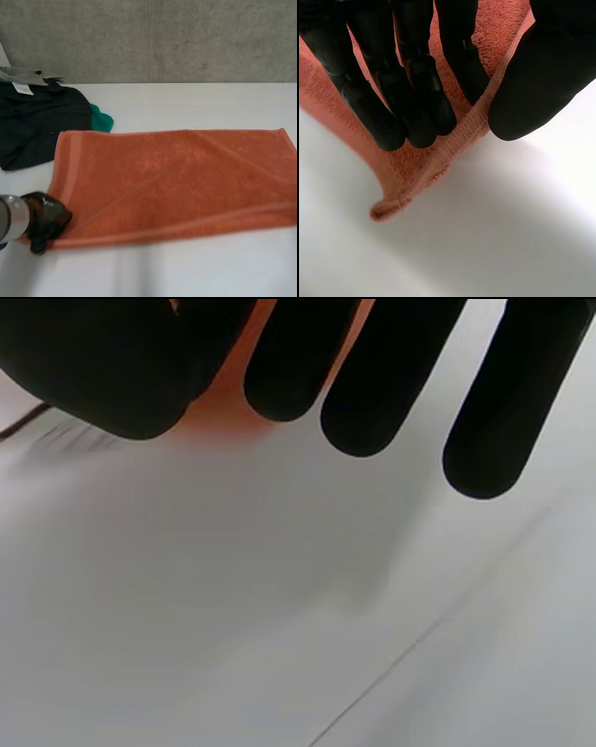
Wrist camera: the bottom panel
Q1. How far back from the lens is pixel (476, 333)? In centimeters, please. Roughly is fine. Tell me briefly.
A1. Around 25 cm.

Q2. Determine whether pixel (116, 650) is positioned farther from the camera than pixel (477, 610).
A2. Nope

Q3. Please tell me the depth of pixel (396, 597) as seen from the camera. In centimeters, please. Roughly is fine. Tell me briefly.
A3. Approximately 23 cm.

Q4. How far off is pixel (270, 628) from whoever took this picture? In centimeters, please. Roughly is fine. Answer in a sentence.
A4. The camera is 22 cm from pixel (270, 628).

Q5. Along the viewing direction, how far away is pixel (535, 602)? In centimeters, please. Roughly is fine. Answer in a sentence.
A5. Pixel (535, 602) sits about 24 cm away.

Q6. Does pixel (126, 478) sit beyond the 40 cm mark from the camera?
A6. Nope

